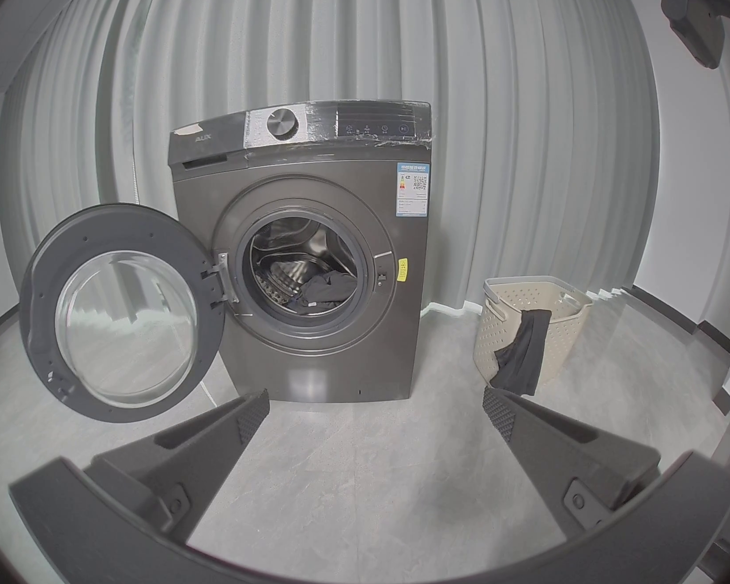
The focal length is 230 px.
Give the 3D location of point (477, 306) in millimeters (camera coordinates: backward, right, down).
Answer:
(-1220, 637, 90)

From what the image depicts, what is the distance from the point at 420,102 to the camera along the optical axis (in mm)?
356

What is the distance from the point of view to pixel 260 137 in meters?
0.368

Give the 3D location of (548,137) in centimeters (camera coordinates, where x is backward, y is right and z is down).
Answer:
(-82.2, 95.8, -79.3)

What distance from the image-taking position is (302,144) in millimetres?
380

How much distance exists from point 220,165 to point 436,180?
0.850 metres

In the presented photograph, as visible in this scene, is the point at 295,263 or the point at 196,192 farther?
the point at 295,263

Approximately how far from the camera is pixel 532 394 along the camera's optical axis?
23.60 inches

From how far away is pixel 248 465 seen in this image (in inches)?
20.34

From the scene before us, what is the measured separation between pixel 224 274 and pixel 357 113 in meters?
0.470

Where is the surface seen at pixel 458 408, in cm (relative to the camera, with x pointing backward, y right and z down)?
(-68.6, 30.7, 39.4)

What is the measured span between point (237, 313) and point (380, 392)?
48.4cm

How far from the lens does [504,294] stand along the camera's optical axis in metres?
0.799

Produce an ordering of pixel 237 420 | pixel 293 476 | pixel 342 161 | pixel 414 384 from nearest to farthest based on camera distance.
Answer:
pixel 237 420, pixel 342 161, pixel 293 476, pixel 414 384

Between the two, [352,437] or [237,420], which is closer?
[237,420]

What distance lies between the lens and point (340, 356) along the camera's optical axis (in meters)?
0.617

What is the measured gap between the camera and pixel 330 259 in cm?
78.3

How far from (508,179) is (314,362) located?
112.9cm

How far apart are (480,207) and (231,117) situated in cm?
110.1

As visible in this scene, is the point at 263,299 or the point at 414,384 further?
the point at 414,384

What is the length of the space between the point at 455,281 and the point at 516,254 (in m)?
0.392

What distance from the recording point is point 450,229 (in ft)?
3.492

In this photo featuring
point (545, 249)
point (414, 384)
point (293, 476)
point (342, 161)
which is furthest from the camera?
point (545, 249)
